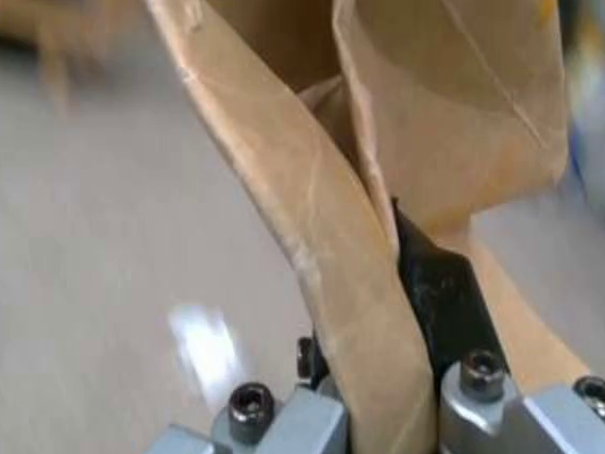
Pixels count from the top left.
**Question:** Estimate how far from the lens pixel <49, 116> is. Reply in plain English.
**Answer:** Somewhere near 1.31 metres.

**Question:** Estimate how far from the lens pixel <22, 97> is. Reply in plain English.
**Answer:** Somewhere near 1.35 metres.

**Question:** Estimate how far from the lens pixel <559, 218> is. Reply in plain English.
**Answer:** Somewhere near 1.45 metres.

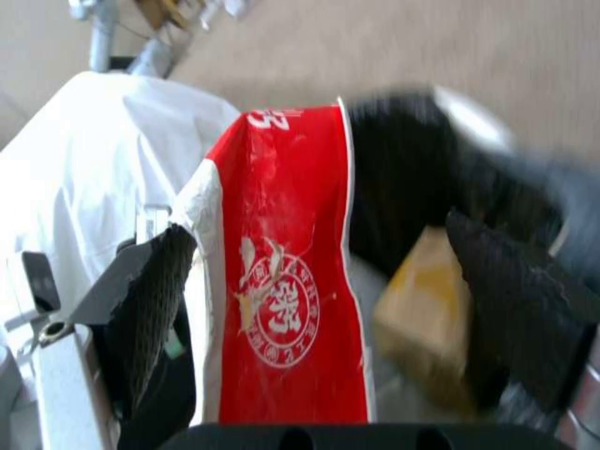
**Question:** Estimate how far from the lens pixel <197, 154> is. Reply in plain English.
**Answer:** Somewhere near 0.47 metres.

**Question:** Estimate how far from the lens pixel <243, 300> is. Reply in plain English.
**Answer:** Somewhere near 0.14 metres.

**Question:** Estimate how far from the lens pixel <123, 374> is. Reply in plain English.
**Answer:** Somewhere near 0.08 metres.

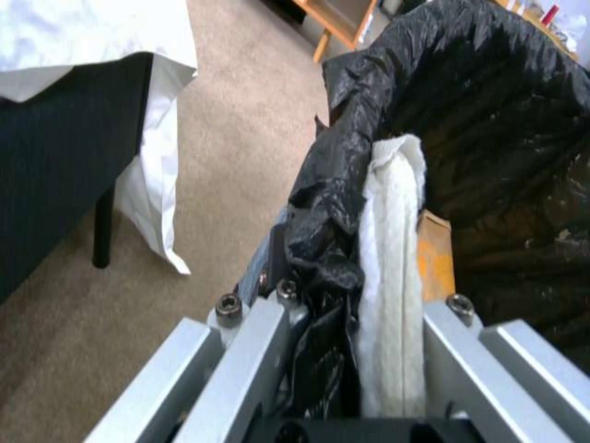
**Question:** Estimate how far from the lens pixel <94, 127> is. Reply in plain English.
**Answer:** Somewhere near 0.30 metres.

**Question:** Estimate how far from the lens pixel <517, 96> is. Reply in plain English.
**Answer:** Somewhere near 0.16 metres.

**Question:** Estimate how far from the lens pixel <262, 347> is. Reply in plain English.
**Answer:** Somewhere near 0.07 metres.

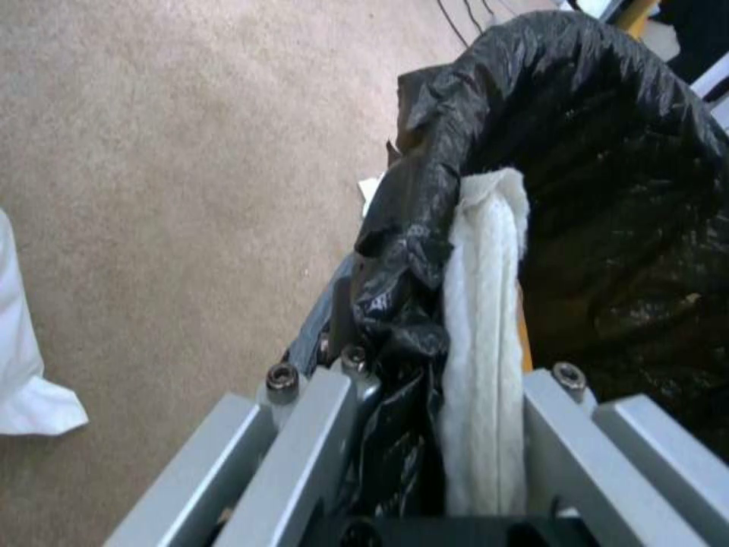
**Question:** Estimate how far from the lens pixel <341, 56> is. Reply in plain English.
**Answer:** Somewhere near 0.88 metres.

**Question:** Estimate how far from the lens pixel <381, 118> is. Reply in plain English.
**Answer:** Somewhere near 0.87 metres.

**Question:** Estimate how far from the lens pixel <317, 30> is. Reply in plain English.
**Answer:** Somewhere near 0.87 metres.

